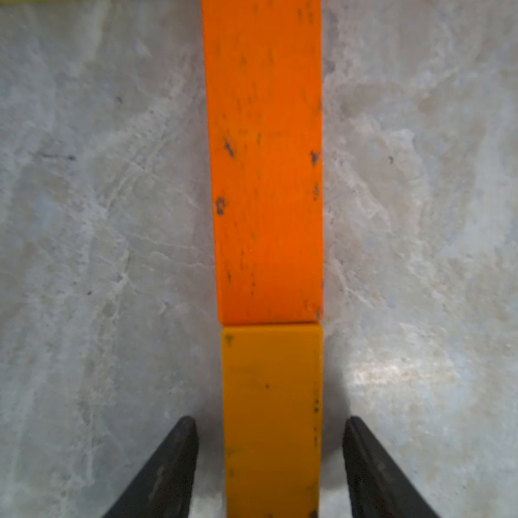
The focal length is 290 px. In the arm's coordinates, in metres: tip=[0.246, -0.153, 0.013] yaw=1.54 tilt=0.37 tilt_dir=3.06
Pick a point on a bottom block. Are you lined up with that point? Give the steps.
Bottom block: at (272, 381)
Going straight down, the gripper lands at: (273, 427)
Offset right in the picture ≈ 0.000 m
Offset up in the picture ≈ 0.021 m
Picture right, in the arm's axes = (cos(yaw), sin(yaw)) = (cos(1.54), sin(1.54)) = (0.031, 1.000)
Picture up, in the arm's axes = (-sin(yaw), cos(yaw)) = (-1.000, 0.031)
Move = offset right × picture right + offset up × picture up = 0.000 × (0.031, 1.000) + 0.021 × (-1.000, 0.031) = (-0.021, 0.001) m
Target = tip + move = (0.246, -0.153) + (-0.021, 0.001) = (0.225, -0.152) m
Distance to move = √((-0.021)² + 0.001²) = 0.021 m
Lined up (within 0.02 m)? 0.021 ≥ 0.02, so no
